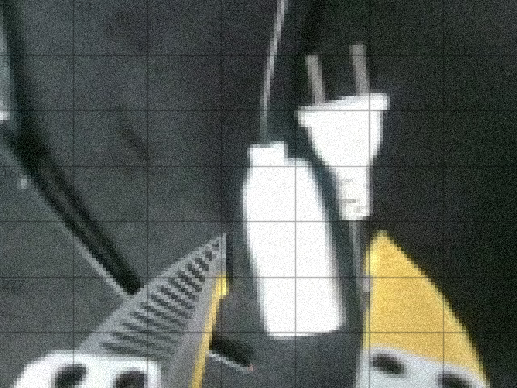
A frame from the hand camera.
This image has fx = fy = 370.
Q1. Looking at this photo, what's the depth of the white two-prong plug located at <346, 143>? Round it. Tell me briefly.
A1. The depth is 4 in.

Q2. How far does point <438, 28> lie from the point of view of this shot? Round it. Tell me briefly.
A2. 4 in.

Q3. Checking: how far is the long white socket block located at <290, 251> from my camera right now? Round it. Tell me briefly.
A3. Looks like 4 in.

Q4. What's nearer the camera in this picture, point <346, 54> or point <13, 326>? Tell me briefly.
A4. Point <346, 54> is nearer the lens.

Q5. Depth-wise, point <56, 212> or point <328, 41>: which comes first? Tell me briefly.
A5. Point <328, 41> is closest.

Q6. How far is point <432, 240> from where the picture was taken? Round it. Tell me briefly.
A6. 5 in or so.

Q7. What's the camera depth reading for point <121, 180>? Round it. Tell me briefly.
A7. Depth: 5 in.

